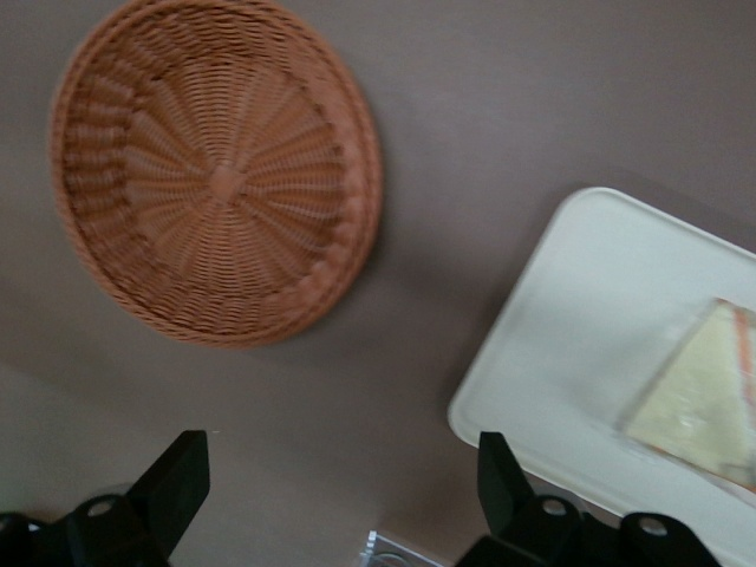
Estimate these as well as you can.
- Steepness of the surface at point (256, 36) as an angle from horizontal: 60 degrees
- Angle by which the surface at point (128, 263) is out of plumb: 30 degrees
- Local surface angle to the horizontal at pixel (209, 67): 2 degrees
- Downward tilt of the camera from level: 73 degrees
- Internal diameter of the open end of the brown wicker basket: 27.5 cm
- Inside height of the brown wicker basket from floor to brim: 4.2 cm
